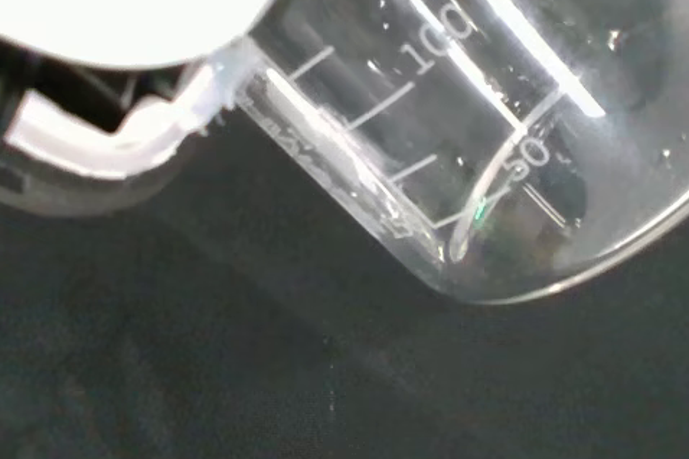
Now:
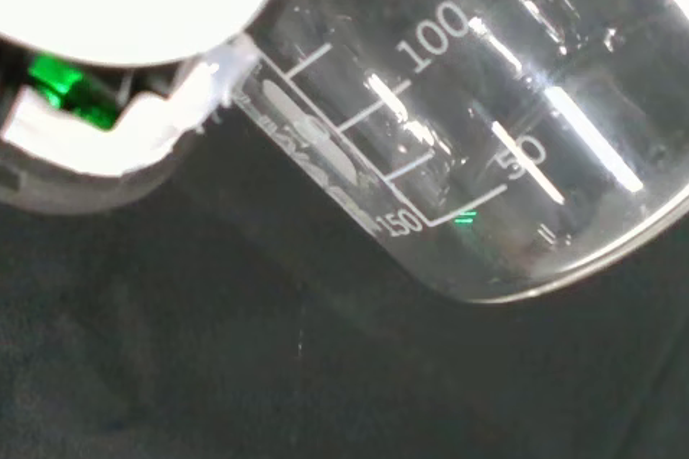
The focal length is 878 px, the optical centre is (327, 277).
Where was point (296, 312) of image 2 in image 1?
[324, 371]
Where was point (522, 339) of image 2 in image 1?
[585, 396]
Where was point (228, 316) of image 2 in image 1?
[249, 377]
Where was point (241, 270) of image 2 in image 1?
[260, 326]
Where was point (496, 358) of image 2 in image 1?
[557, 418]
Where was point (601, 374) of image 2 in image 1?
[683, 434]
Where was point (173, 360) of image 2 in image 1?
[191, 426]
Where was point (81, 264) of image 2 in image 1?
[86, 325]
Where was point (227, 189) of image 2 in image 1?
[240, 241]
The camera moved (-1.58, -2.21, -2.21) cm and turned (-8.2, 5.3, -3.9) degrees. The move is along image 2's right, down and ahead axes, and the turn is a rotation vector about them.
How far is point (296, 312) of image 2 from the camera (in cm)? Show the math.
In image 1: (324, 371)
Lens distortion: small
Corrected for the turn = (324, 371) rotated by (8.2, -5.3, 3.9) degrees = (241, 242)
Parallax in y = 242 − 312 = -70 px
Pixels from centre = 242 − 277 = -35 px
Depth = (focal length × move down − pixels from centre × move ahead) / parallax = (878 × (-2.21) − (-35) × (-2.21)) / (-70) = (-1940.38 − 77.35) / (-70) = -2017.73 / (-70) = 28.8 cm
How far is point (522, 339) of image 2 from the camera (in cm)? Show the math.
In image 1: (585, 396)
Lens distortion: small
Corrected for the turn = (585, 396) rotated by (8.2, -5.3, 3.9) degrees = (493, 282)
Parallax in y = 282 − 339 = -57 px
Pixels from centre = 282 − 277 = 5 px
Depth = (focal length × move down − pixels from centre × move ahead) / parallax = (878 × (-2.21) − 5 × (-2.21)) / (-57) = (-1940.38 − (-11.05)) / (-57) = -1929.33 / (-57) = 33.8 cm
